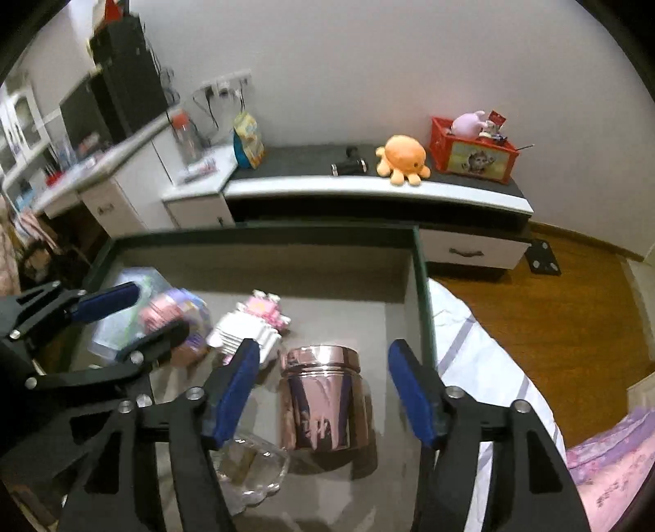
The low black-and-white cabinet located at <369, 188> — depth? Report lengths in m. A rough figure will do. Close to 0.76 m.
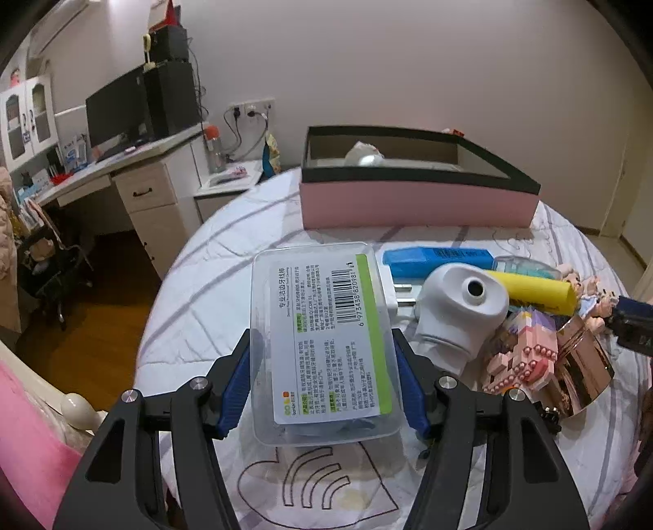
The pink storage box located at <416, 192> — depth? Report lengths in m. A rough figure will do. Close to 0.21 m.
